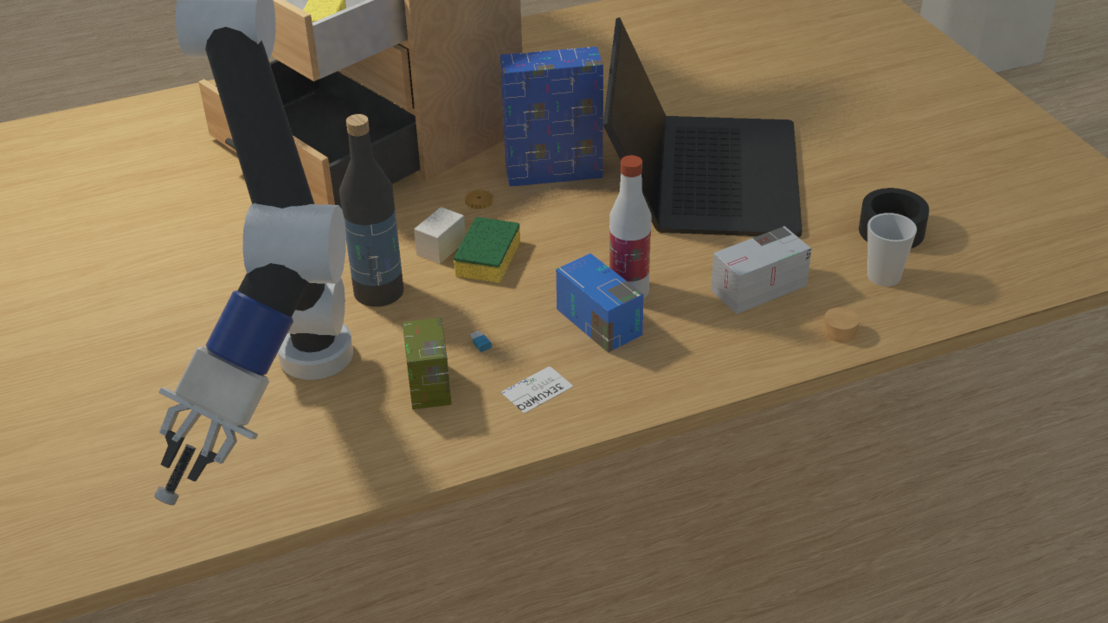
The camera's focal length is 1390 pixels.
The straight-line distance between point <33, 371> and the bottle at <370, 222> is 52 cm.
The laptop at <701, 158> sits 234 cm from the camera.
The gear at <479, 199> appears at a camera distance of 227 cm.
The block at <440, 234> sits 212 cm from the camera.
